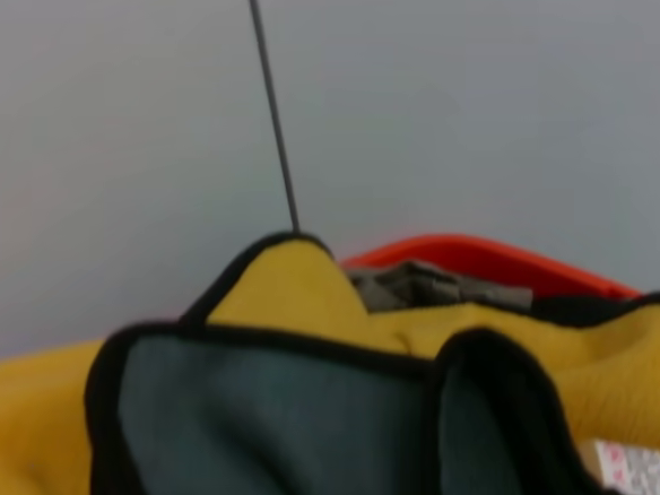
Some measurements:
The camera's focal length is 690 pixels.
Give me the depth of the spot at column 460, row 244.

About 18.1 inches.

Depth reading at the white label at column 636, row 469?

About 9.3 inches.

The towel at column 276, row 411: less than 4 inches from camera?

No.

